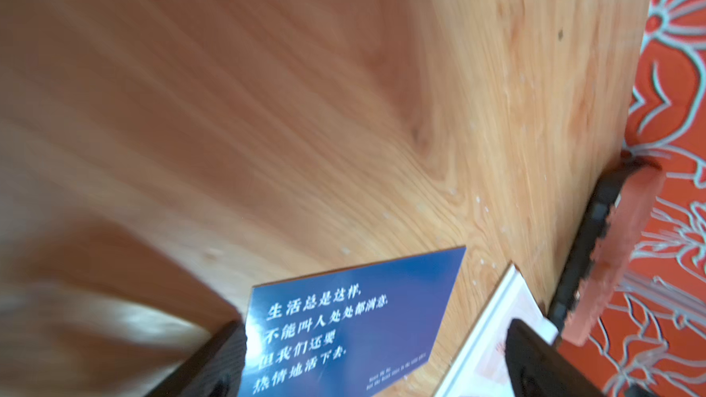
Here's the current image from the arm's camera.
In the photo, does the navy blue card seen at column 343, row 330 appear to the left of the hand? Answer yes or no.
=> Yes.
How far past the fingertips, in the pointing direction, is the navy blue card seen at column 343, row 330?
=> That'd be 2.3 cm.
